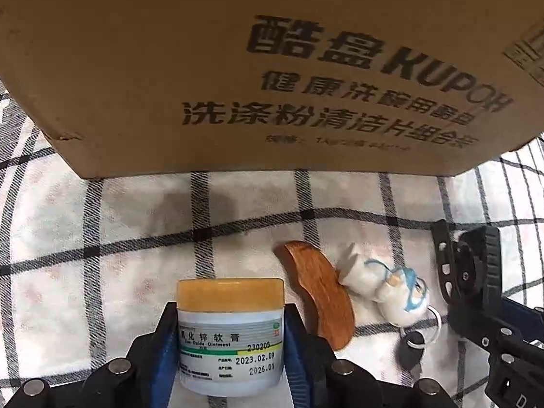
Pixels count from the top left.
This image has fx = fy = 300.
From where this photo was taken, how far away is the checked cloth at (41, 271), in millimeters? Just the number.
121
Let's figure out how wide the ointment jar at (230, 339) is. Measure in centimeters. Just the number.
3.6
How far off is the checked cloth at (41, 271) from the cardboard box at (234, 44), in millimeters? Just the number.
127
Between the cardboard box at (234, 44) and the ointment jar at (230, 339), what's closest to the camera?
cardboard box
